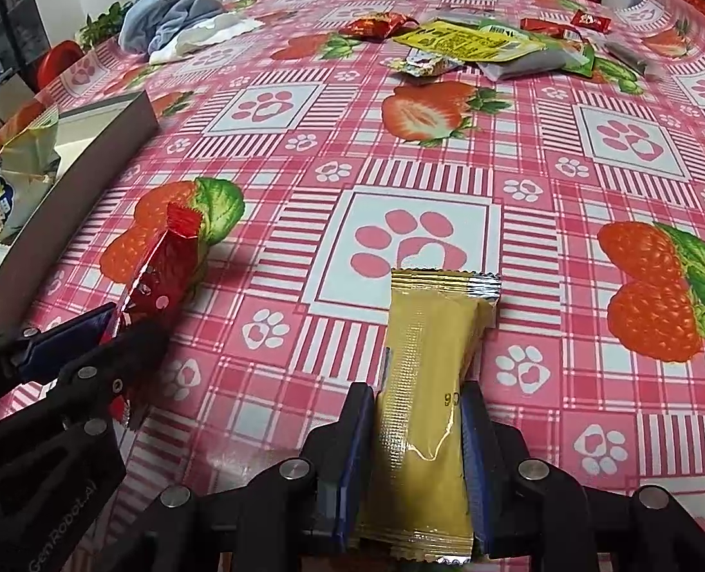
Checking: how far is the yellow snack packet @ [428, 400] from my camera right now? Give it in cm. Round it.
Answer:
11 cm
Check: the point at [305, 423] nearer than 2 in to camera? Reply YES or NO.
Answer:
NO
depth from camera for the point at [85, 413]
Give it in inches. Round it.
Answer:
4 in
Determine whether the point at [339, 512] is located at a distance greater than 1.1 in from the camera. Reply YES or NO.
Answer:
YES
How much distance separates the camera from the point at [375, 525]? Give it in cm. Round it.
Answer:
9 cm
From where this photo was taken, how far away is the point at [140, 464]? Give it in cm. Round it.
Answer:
12 cm
